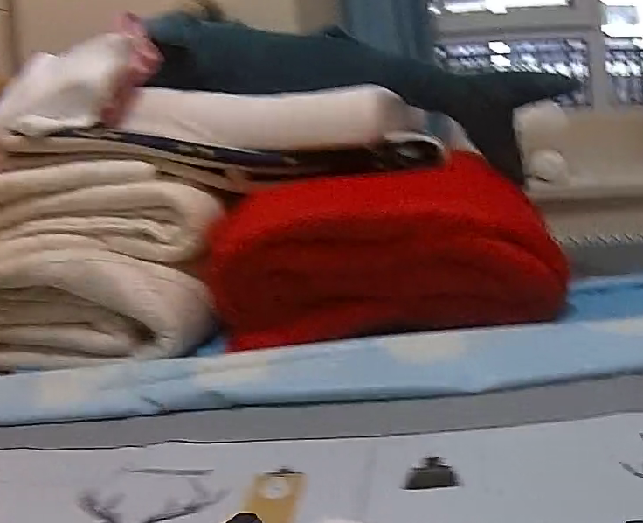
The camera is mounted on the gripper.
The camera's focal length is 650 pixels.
(1) How far from the camera would you say the spot at (522, 31) is?
Solution: 88 inches
(2) nearer the camera? the spot at (298, 297) or the spot at (185, 45)
Solution: the spot at (298, 297)
(3) Guess how far the spot at (37, 450) is from the lens.
Solution: 34 inches
(4) Estimate the camera's range to the spot at (72, 280).
Solution: 44 inches
(5) What depth does the camera see the spot at (320, 169) at?
Solution: 44 inches
(6) From where this photo was taken, how far away is the spot at (233, 3)?
Solution: 60 inches
